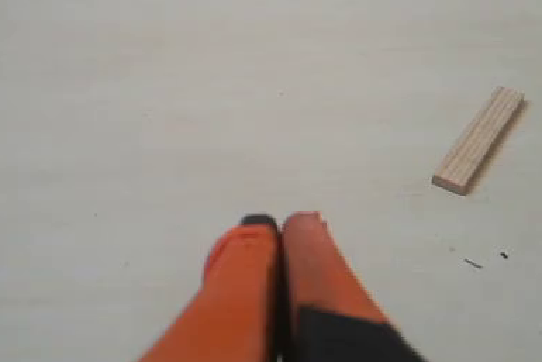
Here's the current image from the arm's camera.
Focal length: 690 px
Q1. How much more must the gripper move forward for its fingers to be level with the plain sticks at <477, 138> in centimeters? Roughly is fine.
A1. about 28 centimeters

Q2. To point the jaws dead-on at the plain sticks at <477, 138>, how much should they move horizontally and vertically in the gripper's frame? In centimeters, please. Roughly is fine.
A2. right 12 centimeters, then down 11 centimeters

